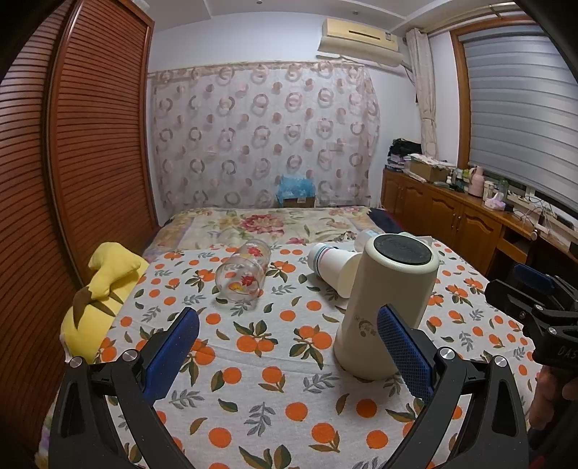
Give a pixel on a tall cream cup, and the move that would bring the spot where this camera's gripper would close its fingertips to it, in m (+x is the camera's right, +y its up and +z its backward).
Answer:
(392, 283), offset (0.078, 0.007, -0.022)

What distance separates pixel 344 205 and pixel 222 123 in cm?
150.2

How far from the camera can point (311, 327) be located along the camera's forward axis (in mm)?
268

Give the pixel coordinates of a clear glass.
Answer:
(244, 276)

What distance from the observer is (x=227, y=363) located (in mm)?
215

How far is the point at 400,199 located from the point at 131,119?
2.292 m

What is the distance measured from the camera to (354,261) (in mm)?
297

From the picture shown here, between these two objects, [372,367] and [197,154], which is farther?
[197,154]

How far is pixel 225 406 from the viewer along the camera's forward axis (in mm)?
168

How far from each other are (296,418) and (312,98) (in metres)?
2.326

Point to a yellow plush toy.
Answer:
[97,299]

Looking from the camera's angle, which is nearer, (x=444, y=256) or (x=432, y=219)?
(x=444, y=256)

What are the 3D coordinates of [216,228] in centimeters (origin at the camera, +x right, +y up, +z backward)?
(-41.9, 10.1, -124.1)

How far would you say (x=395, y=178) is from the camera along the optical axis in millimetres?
2033

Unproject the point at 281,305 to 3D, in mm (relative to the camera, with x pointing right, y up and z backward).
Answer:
(-10, -84, -308)

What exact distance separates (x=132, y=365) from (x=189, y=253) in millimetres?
415

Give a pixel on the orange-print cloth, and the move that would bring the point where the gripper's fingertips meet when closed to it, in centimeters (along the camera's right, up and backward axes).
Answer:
[271,360], offset (-1.9, -9.3, -9.3)

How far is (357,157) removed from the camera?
6.886ft

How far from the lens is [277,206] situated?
226.8cm

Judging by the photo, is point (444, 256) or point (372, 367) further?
point (444, 256)

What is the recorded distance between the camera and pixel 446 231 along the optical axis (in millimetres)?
1365
